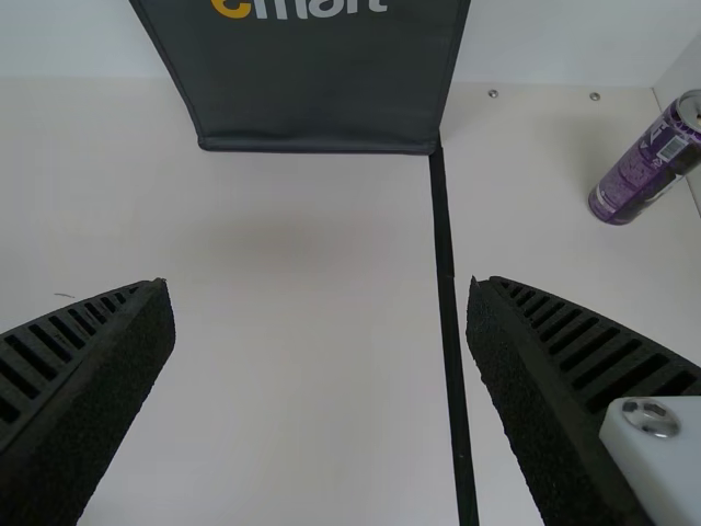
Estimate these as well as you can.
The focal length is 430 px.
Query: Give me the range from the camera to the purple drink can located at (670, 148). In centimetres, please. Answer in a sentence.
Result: The distance from the camera to the purple drink can located at (670, 148) is 39.1 cm.
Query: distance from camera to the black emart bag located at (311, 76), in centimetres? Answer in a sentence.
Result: Relative to the camera, the black emart bag located at (311, 76) sits at a depth of 44.6 cm.
